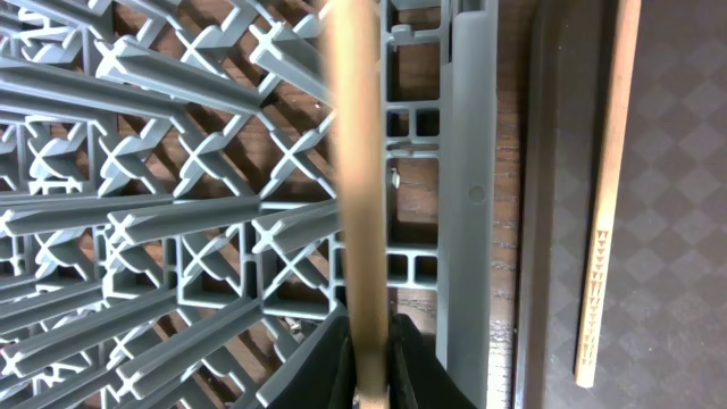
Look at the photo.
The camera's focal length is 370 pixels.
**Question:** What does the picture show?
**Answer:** A black gripper with a pale wooden stick above it, over a grey plastic rack and a dark patterned surface holding another stick.

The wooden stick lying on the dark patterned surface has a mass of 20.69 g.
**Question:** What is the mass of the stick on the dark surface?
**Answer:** Its mass is 20.69 g.

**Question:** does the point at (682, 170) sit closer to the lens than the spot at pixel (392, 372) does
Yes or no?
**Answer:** No

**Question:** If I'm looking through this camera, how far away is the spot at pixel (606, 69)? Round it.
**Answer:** Approx. 16 cm

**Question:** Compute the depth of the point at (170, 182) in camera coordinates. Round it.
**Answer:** Approx. 22 cm

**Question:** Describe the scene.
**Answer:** A grey plastic rack with rows of slanted prongs sits on a brown wooden surface, beside a dark, flat tray-like surface with a checkered pattern. One pale wooden stick lies on the dark surface, and another, blurred, is close to the camera above the tips of a black gripper.

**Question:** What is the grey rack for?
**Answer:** It is normally used to hold washed dishes while they drain and dry.

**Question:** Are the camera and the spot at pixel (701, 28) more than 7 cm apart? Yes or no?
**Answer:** Yes

